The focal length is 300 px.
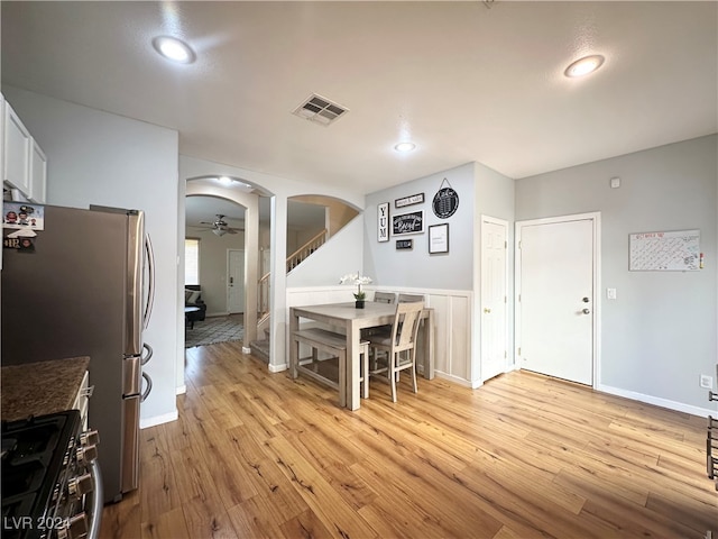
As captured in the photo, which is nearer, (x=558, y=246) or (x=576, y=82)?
(x=576, y=82)

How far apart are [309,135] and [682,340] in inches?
156

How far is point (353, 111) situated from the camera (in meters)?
2.32

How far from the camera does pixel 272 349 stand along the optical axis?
12.9 ft

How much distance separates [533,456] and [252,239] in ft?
14.6

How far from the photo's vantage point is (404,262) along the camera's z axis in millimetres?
4191

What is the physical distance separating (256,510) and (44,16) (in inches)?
109

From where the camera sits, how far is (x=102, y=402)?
5.33 feet

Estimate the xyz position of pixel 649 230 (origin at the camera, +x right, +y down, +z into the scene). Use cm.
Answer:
(290, -39, 298)

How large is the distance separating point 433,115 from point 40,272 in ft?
8.72

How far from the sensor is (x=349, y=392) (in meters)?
2.90

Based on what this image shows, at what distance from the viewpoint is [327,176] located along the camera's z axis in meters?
3.96

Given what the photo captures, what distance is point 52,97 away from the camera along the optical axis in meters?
2.15

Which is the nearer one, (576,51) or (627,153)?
(576,51)

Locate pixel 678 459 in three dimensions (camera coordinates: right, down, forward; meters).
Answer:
(2.28, 1.36, 2.13)

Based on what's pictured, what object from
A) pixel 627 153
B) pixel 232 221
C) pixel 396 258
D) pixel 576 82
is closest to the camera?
pixel 576 82

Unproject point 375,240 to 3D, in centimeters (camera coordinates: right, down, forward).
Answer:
(25, -44, 464)

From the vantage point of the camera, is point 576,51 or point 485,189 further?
point 485,189

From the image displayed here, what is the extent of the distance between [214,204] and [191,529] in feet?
19.5

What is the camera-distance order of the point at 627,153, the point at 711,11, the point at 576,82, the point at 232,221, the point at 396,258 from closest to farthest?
the point at 711,11
the point at 576,82
the point at 627,153
the point at 396,258
the point at 232,221

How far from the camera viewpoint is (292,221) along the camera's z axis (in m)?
8.77

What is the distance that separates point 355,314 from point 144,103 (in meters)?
2.52

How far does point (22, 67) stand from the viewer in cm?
182
